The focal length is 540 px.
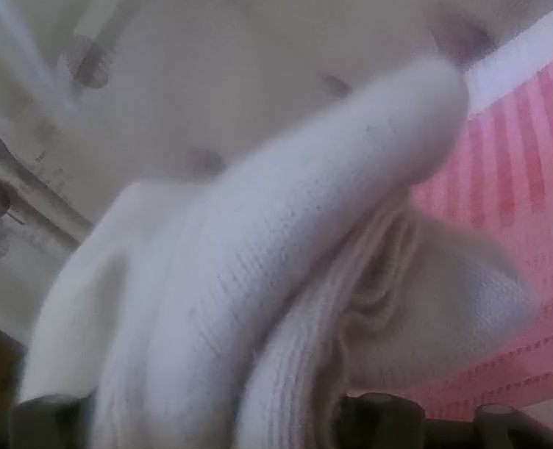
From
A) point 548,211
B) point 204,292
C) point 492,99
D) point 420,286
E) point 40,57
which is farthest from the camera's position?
point 40,57

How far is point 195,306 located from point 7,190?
0.823 meters

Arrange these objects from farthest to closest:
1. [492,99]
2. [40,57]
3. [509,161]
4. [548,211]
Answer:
[40,57] > [492,99] > [509,161] > [548,211]

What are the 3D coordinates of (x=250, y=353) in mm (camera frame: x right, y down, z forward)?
(-4, 22, 91)

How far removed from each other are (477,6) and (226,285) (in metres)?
0.503

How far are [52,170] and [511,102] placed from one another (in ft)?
1.987

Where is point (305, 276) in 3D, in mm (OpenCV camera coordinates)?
(5, 9, 98)

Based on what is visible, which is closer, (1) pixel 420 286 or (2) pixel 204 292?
(2) pixel 204 292

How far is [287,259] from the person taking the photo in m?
0.095

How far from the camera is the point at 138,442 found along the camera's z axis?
85 mm

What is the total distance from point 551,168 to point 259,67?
1.249 ft

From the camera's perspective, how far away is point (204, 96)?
0.674 meters

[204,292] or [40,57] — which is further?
[40,57]

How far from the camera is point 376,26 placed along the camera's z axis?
53.4 centimetres

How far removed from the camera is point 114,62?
2.184 feet

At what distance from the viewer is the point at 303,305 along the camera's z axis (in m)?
0.096

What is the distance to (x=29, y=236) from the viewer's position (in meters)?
0.847

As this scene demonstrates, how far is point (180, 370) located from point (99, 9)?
62.7 cm

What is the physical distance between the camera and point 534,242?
0.310m

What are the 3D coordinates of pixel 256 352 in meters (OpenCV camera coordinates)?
(-0.003, 0.022, 0.092)

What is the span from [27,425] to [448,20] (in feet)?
1.762

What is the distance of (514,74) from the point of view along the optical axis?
450 mm
